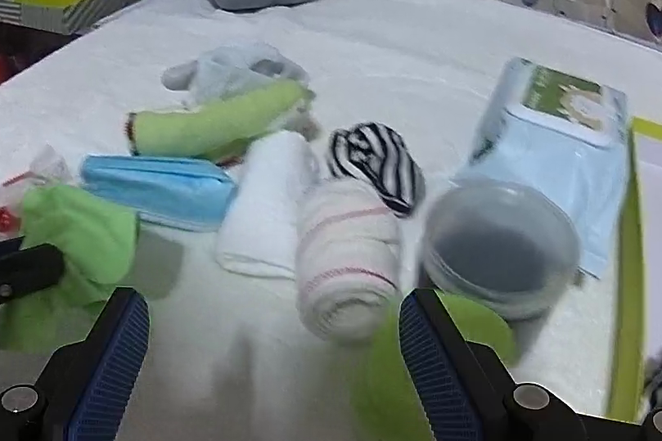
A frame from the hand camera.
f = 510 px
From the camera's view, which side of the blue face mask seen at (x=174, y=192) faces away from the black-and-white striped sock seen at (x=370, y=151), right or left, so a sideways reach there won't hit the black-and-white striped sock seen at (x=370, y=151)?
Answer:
Left.
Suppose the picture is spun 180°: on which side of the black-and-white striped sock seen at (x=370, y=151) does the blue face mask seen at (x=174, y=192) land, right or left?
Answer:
Right.
